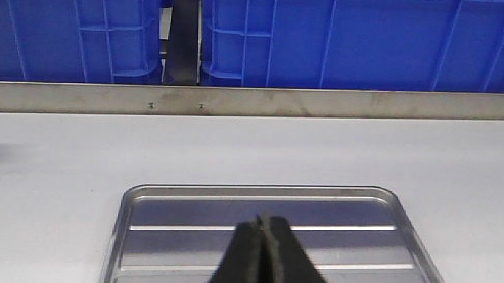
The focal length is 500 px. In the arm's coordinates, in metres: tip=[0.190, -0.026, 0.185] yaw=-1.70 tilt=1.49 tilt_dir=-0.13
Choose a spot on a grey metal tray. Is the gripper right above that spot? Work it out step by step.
Grey metal tray: pixel (171, 236)
Spot straight below the gripper: below the image
Offset right in the image ~ -0.064 m
Offset up in the image ~ 0.223 m
Image right, in the arm's axes = (cos(yaw), sin(yaw)) = (cos(-1.70), sin(-1.70)) = (-0.129, -0.992)
Image up, in the arm's axes = (-sin(yaw), cos(yaw)) = (0.992, -0.129)
Move = offset right * image right + offset up * image up = -0.064 * (-0.129, -0.992) + 0.223 * (0.992, -0.129) = (0.229, 0.035) m
Target = tip + move = (0.190, -0.026) + (0.229, 0.035) = (0.419, 0.009) m
Distance to move = sqrt(0.229**2 + 0.035**2) = 0.232 m
Lined up (within 0.02 m)? 0.232 >= 0.02, so no
